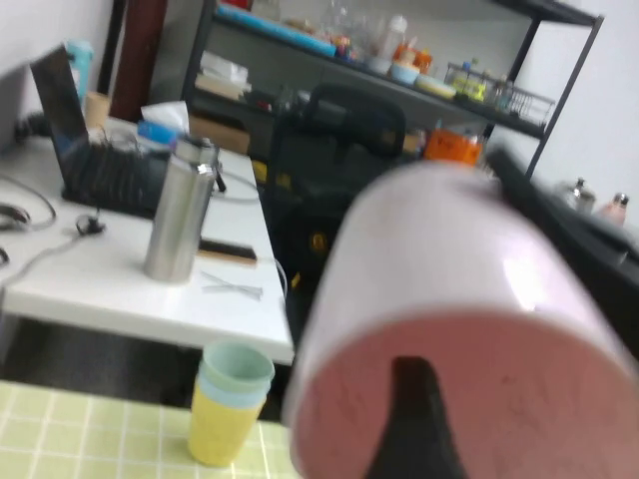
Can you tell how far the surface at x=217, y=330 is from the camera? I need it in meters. Roughly 0.57 m
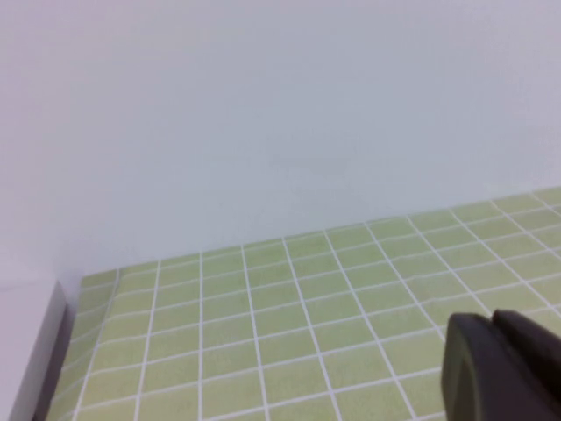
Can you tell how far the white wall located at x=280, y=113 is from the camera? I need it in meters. Roughly 0.50 m
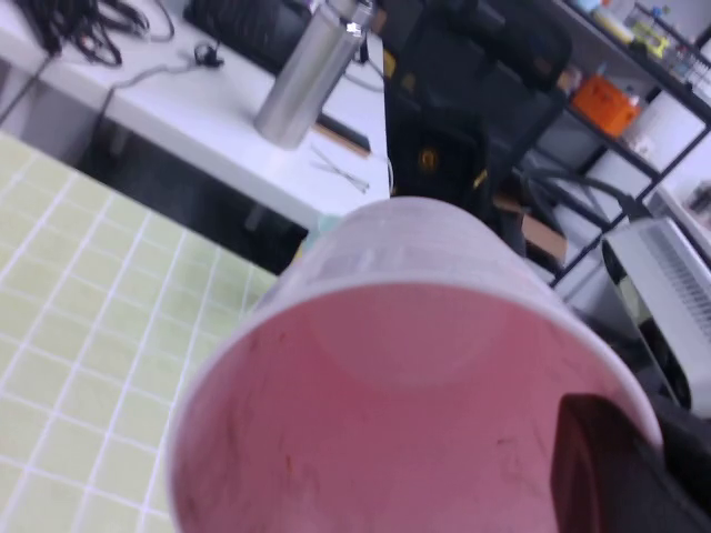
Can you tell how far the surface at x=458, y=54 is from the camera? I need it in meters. Roughly 2.16 m
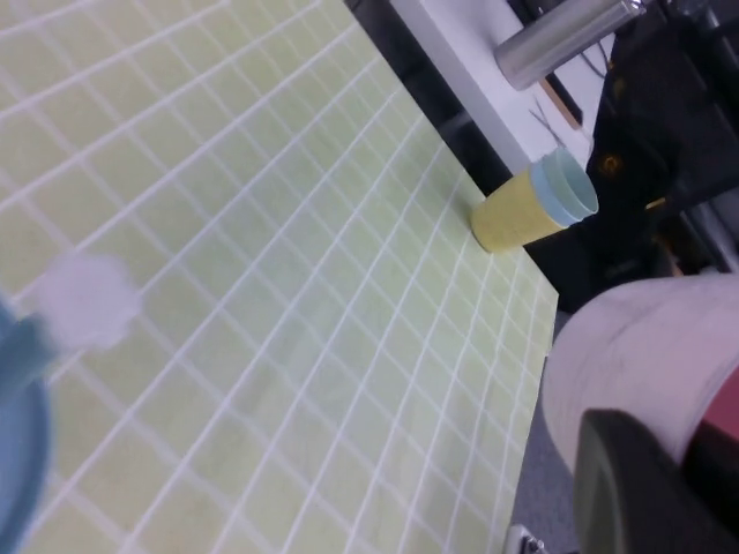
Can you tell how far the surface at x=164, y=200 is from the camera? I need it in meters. Roughly 0.52 m
